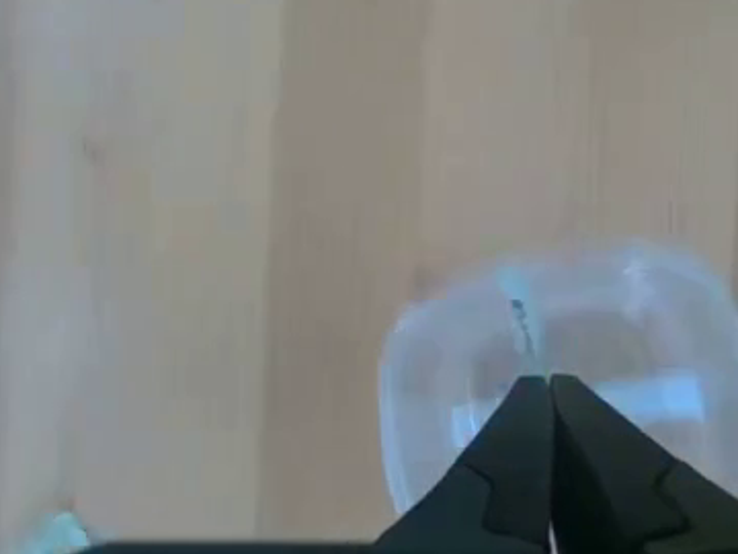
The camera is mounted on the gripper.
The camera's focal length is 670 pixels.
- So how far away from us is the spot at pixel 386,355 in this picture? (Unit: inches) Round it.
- The depth is 8 in.
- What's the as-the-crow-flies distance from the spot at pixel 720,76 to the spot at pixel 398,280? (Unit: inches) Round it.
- That's roughly 4 in.
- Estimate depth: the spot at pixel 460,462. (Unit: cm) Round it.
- Roughly 7 cm.
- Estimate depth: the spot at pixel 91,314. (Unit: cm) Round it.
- I'd estimate 24 cm.
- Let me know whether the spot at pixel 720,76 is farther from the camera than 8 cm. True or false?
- True.
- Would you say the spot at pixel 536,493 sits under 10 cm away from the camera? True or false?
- True.
